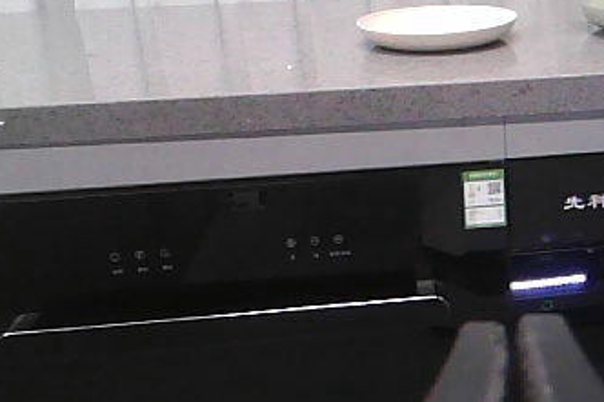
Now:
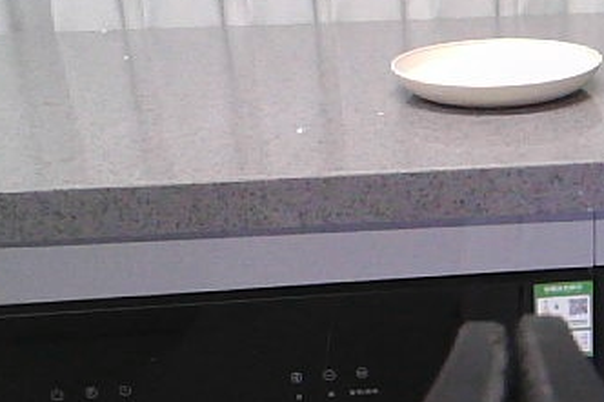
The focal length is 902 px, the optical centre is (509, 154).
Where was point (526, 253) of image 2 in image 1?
[456, 149]
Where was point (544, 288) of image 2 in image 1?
[470, 174]
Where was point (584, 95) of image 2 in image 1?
[503, 43]
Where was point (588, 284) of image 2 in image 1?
[501, 171]
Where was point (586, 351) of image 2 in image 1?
[501, 222]
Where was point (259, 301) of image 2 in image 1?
[263, 185]
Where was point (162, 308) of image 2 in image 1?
[193, 190]
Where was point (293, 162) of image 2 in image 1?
[286, 85]
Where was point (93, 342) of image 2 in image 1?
[143, 216]
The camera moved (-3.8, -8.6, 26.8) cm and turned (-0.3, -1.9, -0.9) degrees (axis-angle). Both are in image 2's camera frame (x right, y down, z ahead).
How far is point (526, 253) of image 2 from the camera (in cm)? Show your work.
Same point in image 1: (456, 149)
Lens distortion: small
With the camera's turn undone = (456, 149) rotated by (0.3, 1.9, 0.9) degrees = (486, 144)
Disparity in y = 144 - 253 = -109 px
Pixels from centre = 144 - 154 = -10 px
Depth = (focal length · move down - pixels from centre · move ahead) / disparity = (902 · (-8.6) - (-10) · 26.8) / (-109) = (-7757.2 - (-268)) / (-109) = -7489.2 / (-109) = 68.7 cm
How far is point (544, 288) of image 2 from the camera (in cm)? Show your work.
Same point in image 1: (470, 174)
Lens distortion: small
With the camera's turn undone = (470, 174) rotated by (0.3, 1.9, 0.9) degrees = (500, 169)
Disparity in y = 169 - 288 = -119 px
Pixels from centre = 169 - 154 = 15 px
Depth = (focal length · move down - pixels from centre · move ahead) / disparity = (902 · (-8.6) - 15 · 26.8) / (-119) = (-7757.2 - 402) / (-119) = -8159.2 / (-119) = 68.6 cm
